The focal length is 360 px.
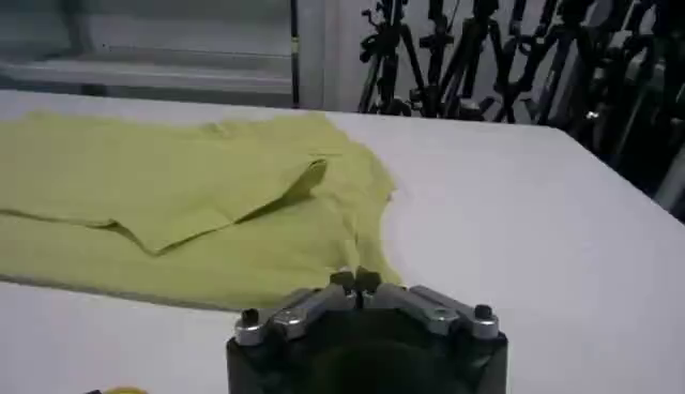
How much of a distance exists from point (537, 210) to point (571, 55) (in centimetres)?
100.1

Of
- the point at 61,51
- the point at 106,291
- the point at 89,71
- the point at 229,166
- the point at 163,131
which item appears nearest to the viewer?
the point at 106,291

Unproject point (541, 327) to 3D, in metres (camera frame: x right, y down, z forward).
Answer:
(0.121, 0.076, 0.219)

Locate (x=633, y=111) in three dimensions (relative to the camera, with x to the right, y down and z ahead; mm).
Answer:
(858, -275, 1050)

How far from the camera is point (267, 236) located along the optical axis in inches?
11.22

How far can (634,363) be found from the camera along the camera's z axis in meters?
0.199

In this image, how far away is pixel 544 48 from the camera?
1.123 metres

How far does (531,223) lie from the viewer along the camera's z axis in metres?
0.320

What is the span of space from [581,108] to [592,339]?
0.994 metres

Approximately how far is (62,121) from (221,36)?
0.952 meters

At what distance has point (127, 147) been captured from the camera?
0.425m

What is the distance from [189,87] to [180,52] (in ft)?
1.193

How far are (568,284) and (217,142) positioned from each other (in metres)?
0.392

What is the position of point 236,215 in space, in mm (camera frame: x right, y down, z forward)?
(-95, 10, 305)

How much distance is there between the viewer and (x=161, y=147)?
42.6 cm

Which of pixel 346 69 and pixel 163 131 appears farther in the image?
pixel 346 69

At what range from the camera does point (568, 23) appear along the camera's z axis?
3.369ft

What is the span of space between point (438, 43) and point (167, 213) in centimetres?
95.7

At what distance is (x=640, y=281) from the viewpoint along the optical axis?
0.258 meters

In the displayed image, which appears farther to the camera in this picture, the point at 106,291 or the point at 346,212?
the point at 346,212

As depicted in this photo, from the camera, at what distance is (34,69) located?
105.8cm

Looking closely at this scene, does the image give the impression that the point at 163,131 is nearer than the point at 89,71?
Yes

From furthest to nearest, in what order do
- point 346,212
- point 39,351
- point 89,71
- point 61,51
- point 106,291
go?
1. point 61,51
2. point 89,71
3. point 346,212
4. point 106,291
5. point 39,351
